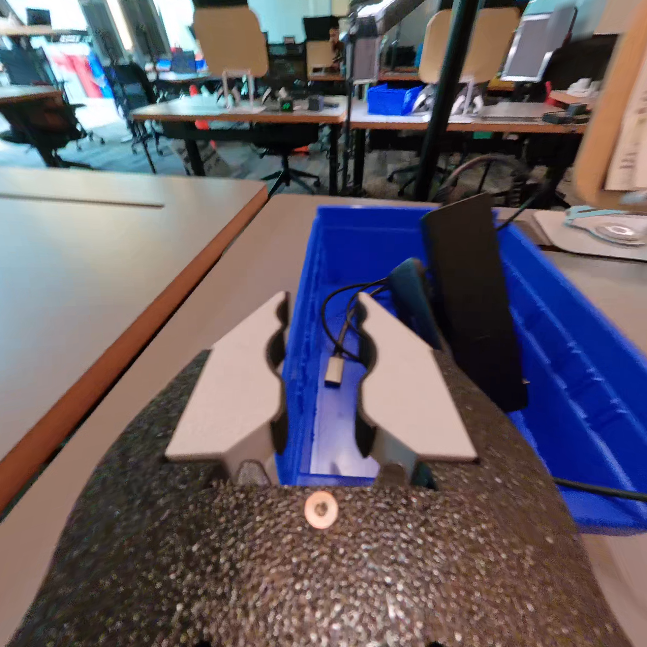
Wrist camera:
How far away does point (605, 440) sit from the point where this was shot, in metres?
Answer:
Maybe 0.173 metres.
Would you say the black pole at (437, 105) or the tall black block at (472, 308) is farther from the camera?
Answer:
The farther one is the black pole.
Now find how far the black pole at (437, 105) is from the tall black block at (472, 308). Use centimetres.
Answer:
~69.1 centimetres
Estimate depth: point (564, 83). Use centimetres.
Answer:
Looks like 187.2 centimetres.
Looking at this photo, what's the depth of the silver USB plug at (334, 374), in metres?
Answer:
Around 0.268 metres.
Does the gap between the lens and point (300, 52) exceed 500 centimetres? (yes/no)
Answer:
no
